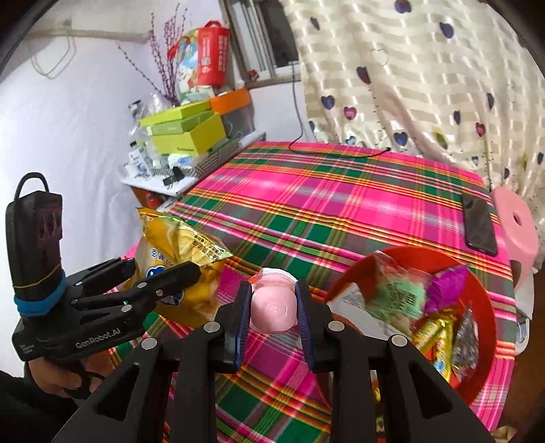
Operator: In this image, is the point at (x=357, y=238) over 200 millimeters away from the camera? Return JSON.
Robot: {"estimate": true}
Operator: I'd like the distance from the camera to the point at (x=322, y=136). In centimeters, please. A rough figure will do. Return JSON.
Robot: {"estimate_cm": 67}
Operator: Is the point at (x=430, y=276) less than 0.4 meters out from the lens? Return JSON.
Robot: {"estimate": true}
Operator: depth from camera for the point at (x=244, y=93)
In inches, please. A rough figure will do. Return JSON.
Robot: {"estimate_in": 28}
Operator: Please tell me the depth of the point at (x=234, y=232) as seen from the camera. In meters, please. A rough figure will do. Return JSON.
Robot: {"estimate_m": 0.38}
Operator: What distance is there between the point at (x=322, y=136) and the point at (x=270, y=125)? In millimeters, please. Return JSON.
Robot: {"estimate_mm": 274}
